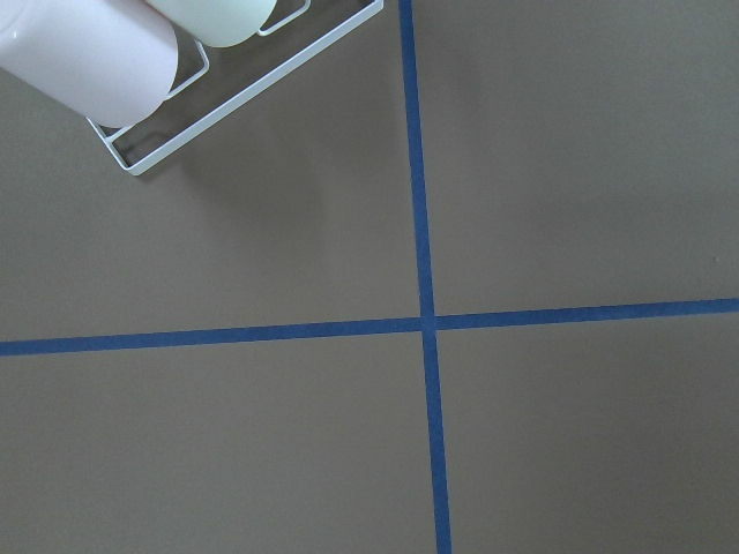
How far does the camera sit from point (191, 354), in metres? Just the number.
0.373
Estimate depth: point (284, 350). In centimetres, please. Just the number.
37.2
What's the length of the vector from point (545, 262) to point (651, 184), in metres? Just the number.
0.095
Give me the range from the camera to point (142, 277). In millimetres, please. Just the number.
378
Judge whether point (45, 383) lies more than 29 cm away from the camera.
yes
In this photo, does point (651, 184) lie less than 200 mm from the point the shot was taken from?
no
